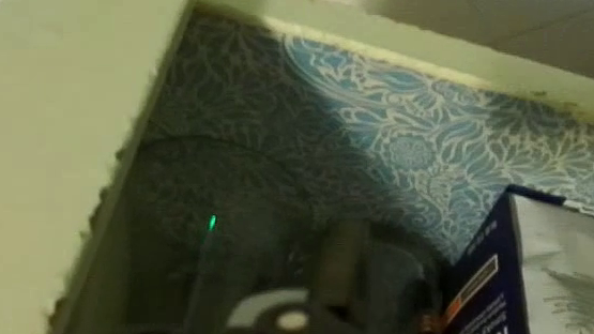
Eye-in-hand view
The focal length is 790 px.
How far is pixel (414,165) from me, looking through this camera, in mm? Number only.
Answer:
329
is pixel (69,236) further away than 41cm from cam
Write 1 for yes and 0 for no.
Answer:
0
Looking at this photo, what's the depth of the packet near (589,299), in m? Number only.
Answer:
0.289
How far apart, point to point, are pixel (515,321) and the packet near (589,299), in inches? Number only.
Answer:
1.2
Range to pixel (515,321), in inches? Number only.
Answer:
11.4
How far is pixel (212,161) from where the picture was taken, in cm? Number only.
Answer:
34.6
